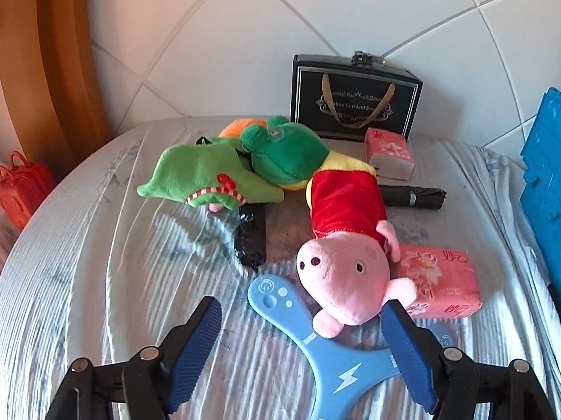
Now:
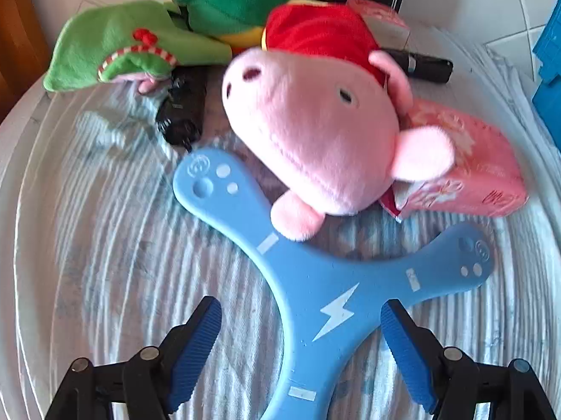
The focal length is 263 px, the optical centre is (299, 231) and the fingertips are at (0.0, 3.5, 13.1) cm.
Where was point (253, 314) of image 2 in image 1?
[299, 377]
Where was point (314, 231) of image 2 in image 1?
[337, 332]
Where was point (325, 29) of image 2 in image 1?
[350, 204]
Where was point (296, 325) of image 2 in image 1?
[324, 384]
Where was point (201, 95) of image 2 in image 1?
[264, 230]
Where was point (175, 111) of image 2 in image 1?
[249, 245]
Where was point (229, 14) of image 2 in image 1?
[285, 170]
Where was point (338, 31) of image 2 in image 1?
[358, 205]
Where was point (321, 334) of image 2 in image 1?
[338, 390]
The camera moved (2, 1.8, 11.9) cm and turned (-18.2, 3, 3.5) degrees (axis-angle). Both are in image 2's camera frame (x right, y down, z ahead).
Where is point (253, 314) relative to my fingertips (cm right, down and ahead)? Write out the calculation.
In image 1: (299, 377)
Lens distortion: too large to triangulate
Estimated depth ≈ 14.8 cm
Right of the camera ≈ -2.7 cm
Down from the camera ≈ 4.9 cm
From the fingertips = (right, down, depth) − fingertips = (-2.7, 4.9, 14.8) − (0.0, 3.5, 13.1) = (-2.7, 1.4, 1.7) cm
If I closed now, would that point be between the fingertips? no
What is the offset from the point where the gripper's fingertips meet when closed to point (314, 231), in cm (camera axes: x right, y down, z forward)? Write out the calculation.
In image 1: (337, 332)
Lens distortion: too large to triangulate
Estimated depth ≈ 14.7 cm
Right of the camera = (x − centre x) × depth / focal length = (314 − 299) × 14.7 / 263 = 0.8 cm
Down from the camera = (y − centre y) × depth / focal length = (231 − 231) × 14.7 / 263 = 0.0 cm
From the fingertips = (right, down, depth) − fingertips = (0.8, 0.0, 14.7) − (0.0, 3.5, 13.1) = (0.8, -3.5, 1.6) cm
If I closed now, would that point be between the fingertips? no
